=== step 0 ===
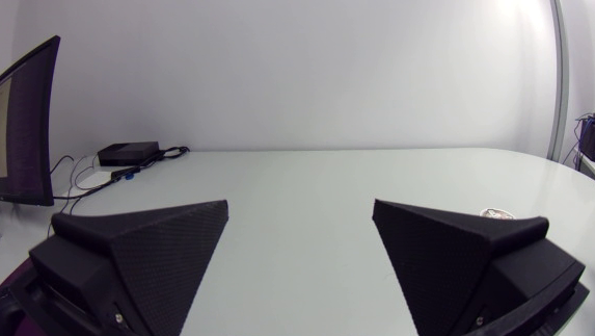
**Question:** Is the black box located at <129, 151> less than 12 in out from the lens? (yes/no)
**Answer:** No

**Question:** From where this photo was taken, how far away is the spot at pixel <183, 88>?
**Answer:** 28.0 in

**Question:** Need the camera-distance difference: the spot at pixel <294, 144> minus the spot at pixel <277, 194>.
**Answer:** 11.0 in

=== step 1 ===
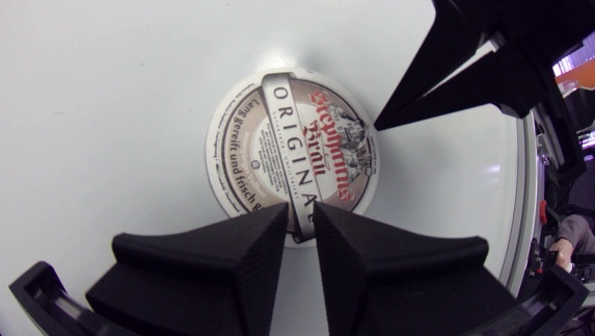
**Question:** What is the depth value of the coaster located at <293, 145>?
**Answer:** 4.9 in

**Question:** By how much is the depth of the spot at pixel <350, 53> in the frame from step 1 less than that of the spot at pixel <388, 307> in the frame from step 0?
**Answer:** 3.3 in

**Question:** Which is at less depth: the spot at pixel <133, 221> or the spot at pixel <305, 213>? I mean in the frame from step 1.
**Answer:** The spot at pixel <133, 221>

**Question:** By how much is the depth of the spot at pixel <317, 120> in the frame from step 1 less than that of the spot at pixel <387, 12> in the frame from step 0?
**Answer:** 18.5 in

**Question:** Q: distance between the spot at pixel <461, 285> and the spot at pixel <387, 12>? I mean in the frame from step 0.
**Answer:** 31.6 in

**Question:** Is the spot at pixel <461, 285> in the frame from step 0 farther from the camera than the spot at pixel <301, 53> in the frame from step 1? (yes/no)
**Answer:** No

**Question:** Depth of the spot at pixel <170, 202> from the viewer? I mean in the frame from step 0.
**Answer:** 18.5 in

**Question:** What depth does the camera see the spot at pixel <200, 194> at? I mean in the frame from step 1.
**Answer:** 4.1 in

